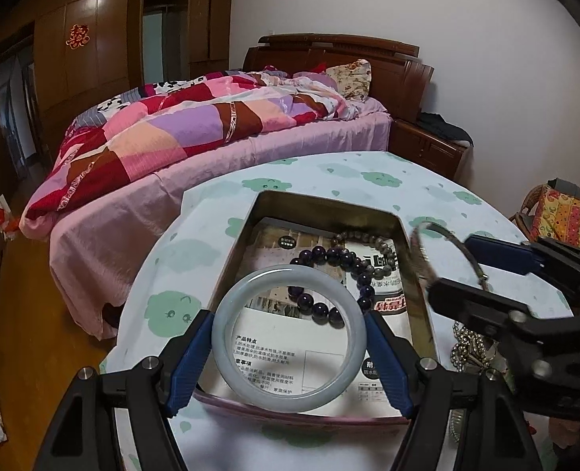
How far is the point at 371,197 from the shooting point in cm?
33.4

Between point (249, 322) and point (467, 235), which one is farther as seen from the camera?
point (467, 235)

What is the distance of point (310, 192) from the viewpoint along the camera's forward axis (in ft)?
1.075

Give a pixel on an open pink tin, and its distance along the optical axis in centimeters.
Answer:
[418,289], 16.9 centimeters

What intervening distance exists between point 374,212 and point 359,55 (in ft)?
6.258

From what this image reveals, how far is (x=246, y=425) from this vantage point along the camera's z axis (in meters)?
0.115

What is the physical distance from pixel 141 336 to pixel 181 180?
627mm

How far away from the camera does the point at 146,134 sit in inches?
25.13

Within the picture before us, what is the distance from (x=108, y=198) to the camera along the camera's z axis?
21.59 inches

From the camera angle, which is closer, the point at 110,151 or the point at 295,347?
the point at 295,347

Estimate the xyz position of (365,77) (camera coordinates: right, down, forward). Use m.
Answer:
(0.540, -1.144, 1.438)

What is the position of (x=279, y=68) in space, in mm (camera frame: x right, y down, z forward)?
(-98, -1627, 1983)

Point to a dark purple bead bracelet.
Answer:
(340, 259)

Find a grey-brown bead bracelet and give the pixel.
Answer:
(381, 243)

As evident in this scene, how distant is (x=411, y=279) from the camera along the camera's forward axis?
0.608 ft

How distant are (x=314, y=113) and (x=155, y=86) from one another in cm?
136.7

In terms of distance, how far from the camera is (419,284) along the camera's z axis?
0.550 feet

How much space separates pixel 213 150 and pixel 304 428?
2.698 feet

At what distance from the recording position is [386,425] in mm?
94

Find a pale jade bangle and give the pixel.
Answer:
(221, 325)

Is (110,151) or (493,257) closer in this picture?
(493,257)
